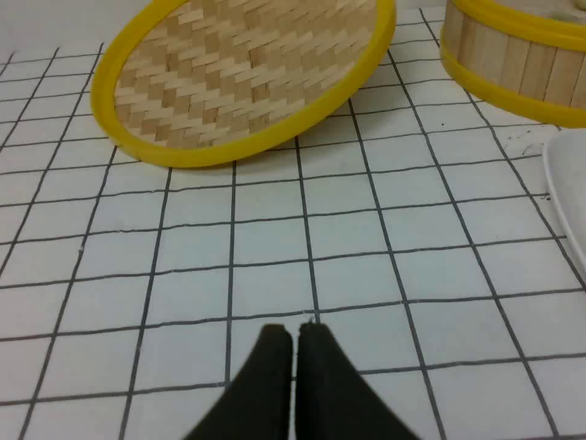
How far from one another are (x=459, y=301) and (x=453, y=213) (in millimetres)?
71

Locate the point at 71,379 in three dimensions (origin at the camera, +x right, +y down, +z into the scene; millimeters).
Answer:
(-111, 80, 275)

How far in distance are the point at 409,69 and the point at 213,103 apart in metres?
0.18

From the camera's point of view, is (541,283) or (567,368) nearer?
(567,368)

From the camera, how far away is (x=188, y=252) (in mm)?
338

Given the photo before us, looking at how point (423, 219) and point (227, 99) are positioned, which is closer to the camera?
point (423, 219)

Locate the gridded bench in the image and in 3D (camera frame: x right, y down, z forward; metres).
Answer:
(268,256), at (-0.015, 0.022, 0.331)

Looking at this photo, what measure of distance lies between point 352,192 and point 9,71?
38.5 centimetres

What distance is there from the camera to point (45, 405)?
0.27m

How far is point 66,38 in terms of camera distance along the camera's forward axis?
0.58 metres

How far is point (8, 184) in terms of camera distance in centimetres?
40.2

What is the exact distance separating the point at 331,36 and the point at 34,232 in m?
0.27

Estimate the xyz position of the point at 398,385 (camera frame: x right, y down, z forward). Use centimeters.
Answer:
(5.0, 7.8, 26.1)

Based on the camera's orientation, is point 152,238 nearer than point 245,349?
No

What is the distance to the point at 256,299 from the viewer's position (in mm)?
307

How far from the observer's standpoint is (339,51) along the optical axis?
0.42m

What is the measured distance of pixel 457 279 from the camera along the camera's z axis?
0.31m

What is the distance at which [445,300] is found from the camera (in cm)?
29.7
